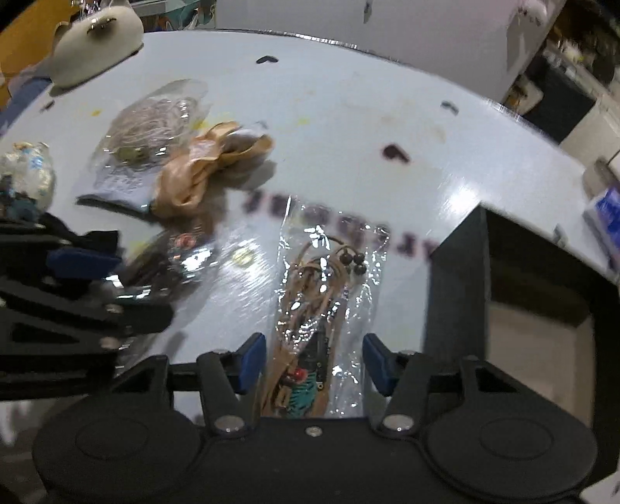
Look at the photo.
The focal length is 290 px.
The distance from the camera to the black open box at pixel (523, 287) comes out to 0.203 m.
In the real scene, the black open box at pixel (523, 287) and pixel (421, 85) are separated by 0.322 m, point to point.
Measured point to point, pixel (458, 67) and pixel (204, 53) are 0.926 m apart.
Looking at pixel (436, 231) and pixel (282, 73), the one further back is pixel (282, 73).
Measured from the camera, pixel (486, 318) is 0.124 m away.
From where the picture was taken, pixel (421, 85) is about 0.345 m away.
